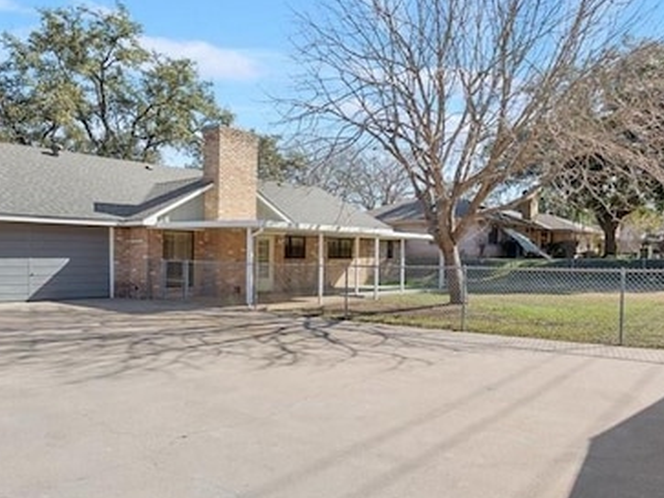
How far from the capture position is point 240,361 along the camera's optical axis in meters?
8.52

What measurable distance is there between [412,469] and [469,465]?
0.43 meters

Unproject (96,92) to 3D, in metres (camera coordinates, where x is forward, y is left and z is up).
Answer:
(31.05, 12.05, 7.95)

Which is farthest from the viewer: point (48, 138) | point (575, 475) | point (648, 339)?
point (48, 138)

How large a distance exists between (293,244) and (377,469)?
18209 millimetres

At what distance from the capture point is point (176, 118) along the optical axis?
105 feet

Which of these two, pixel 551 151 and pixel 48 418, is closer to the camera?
pixel 48 418

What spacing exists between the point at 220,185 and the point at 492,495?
16276 millimetres

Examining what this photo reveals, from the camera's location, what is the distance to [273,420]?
5.60m

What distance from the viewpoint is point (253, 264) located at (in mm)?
16220

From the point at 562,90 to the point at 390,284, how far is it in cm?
1459

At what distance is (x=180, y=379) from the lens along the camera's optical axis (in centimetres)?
726

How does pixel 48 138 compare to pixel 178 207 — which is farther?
pixel 48 138

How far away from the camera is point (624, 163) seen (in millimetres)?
13419

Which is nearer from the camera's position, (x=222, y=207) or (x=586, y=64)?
(x=586, y=64)

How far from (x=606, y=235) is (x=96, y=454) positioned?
35021 millimetres

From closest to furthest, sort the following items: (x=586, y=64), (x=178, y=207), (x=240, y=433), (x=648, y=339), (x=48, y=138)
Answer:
(x=240, y=433)
(x=648, y=339)
(x=586, y=64)
(x=178, y=207)
(x=48, y=138)

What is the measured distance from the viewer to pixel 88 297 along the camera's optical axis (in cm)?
1826

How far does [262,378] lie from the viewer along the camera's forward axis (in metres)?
7.44

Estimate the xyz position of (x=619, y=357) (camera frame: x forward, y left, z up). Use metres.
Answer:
(9.23, -4.14, -1.59)

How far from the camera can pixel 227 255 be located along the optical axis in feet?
64.2

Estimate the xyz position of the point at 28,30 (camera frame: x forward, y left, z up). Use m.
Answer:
(29.48, 14.77, 10.60)

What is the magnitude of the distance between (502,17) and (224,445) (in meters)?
11.7
